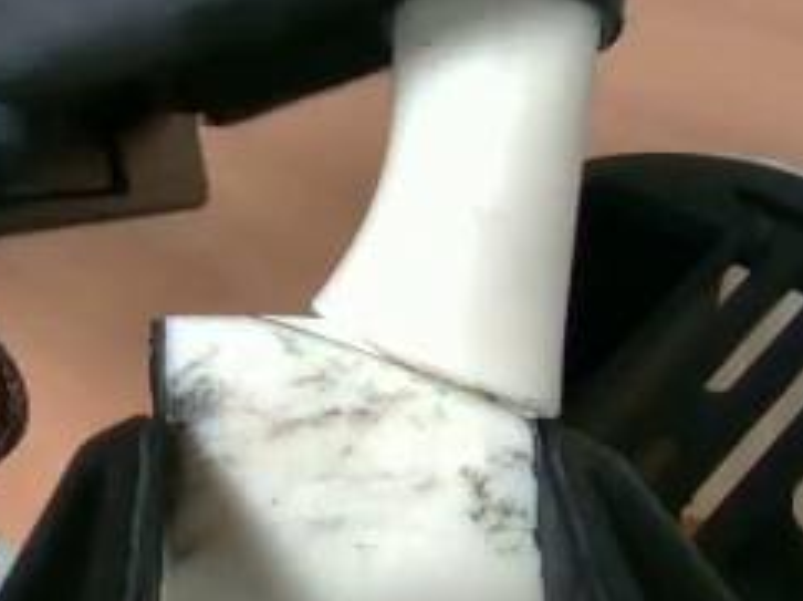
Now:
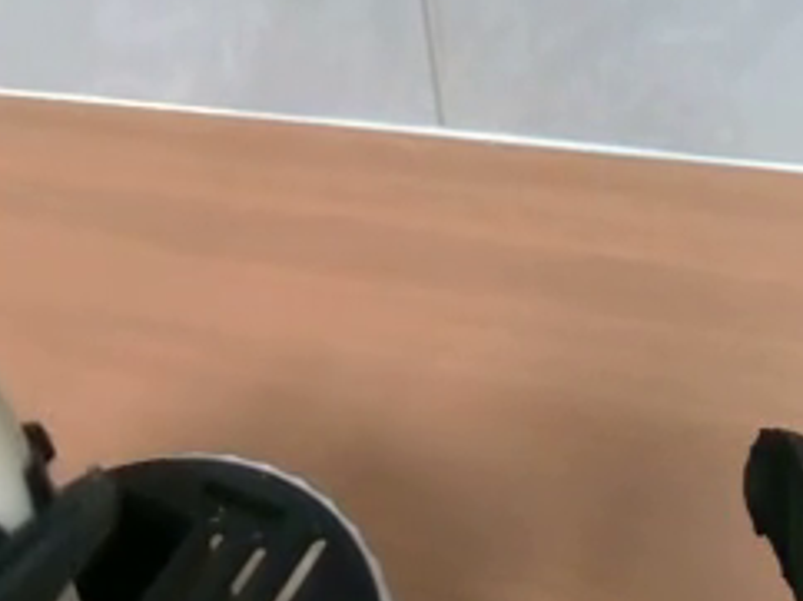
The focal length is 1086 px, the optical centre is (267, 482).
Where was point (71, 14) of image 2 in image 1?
out of view
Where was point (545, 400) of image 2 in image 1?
out of view
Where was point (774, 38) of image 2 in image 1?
out of view
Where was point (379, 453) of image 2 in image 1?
hidden
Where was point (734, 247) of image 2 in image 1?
out of view
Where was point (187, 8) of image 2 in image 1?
out of view
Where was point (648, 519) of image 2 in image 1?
out of view
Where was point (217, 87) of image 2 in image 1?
out of view
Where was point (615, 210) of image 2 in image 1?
out of view
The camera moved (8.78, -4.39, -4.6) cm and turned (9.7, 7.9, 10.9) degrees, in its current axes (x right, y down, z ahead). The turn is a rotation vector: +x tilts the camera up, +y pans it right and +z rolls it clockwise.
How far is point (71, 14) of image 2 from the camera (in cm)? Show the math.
Same point in image 1: out of view, so can't triangulate
Depth by eye ~ 81.0 cm
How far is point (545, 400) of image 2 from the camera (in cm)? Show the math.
Same point in image 1: out of view, so can't triangulate
Depth by eye ~ 60.2 cm
